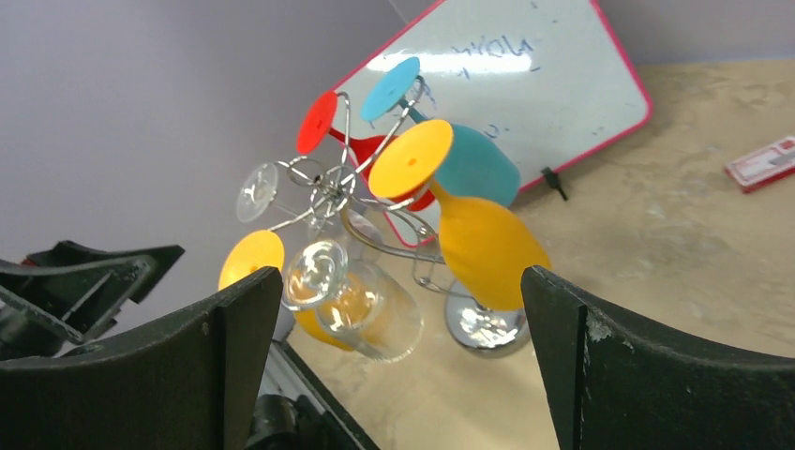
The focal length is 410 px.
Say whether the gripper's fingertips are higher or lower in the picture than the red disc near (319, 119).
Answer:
lower
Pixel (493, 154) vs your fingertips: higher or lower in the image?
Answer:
higher
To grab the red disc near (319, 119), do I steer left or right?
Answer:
left
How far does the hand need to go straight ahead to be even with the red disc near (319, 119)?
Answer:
around 281 mm
